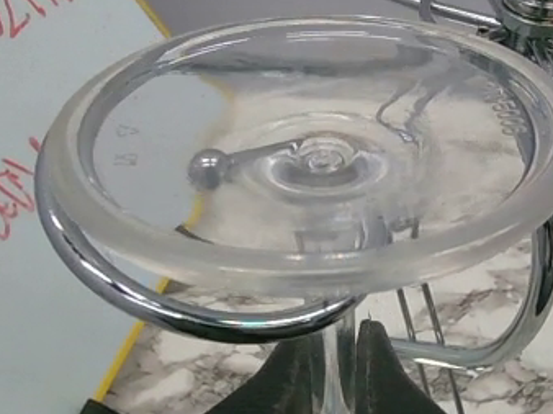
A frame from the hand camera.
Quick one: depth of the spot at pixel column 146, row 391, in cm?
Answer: Somewhere near 43.9 centimetres.
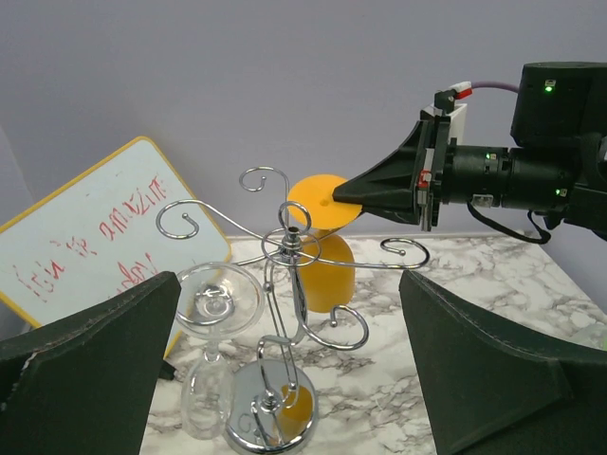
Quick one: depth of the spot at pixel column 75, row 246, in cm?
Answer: Somewhere near 50.0 centimetres.
